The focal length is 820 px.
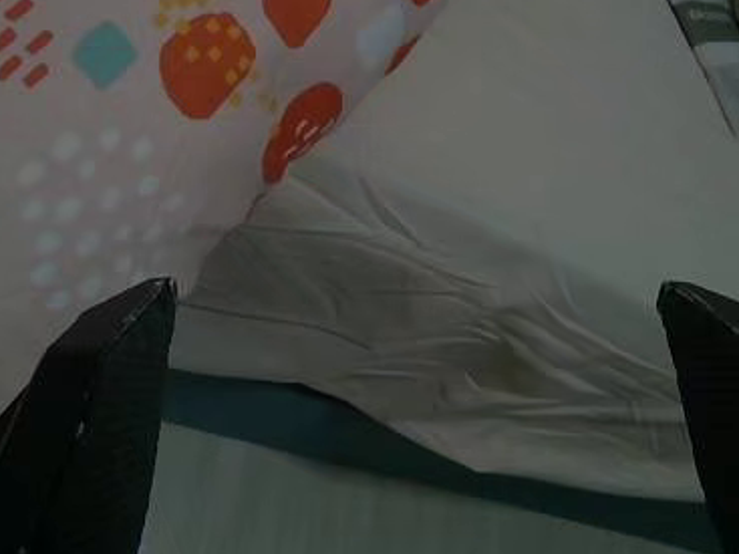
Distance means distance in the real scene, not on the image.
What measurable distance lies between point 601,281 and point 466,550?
1.658ft

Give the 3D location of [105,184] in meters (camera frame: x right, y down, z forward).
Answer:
(-0.082, -0.029, 0.246)

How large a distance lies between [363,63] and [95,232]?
0.131m

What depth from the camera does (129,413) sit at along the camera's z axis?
0.094 metres

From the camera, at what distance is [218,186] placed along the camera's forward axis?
27.8 cm

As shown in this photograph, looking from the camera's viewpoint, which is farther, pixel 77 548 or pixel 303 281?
pixel 303 281

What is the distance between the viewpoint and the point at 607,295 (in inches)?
19.38

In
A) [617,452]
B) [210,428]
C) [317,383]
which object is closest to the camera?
[317,383]

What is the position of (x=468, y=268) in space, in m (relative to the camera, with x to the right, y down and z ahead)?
(0.055, -0.005, 0.456)

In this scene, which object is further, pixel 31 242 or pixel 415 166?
pixel 415 166

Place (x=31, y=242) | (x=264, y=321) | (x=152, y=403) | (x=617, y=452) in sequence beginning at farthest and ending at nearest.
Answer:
(x=617, y=452)
(x=264, y=321)
(x=31, y=242)
(x=152, y=403)

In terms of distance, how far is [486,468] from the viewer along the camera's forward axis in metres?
0.652

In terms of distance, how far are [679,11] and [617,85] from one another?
0.460 ft

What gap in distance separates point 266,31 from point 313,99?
0.121 feet

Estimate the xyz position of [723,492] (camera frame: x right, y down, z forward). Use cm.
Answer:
(4.1, 2.5, 9.7)

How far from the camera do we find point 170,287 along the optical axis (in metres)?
0.114

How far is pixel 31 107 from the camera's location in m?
0.230

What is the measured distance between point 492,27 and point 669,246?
18.3cm

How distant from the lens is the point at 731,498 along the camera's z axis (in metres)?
0.094

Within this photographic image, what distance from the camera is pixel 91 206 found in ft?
0.805

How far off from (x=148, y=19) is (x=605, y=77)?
391 millimetres

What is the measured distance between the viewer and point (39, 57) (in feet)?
0.753

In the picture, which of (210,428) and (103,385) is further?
(210,428)
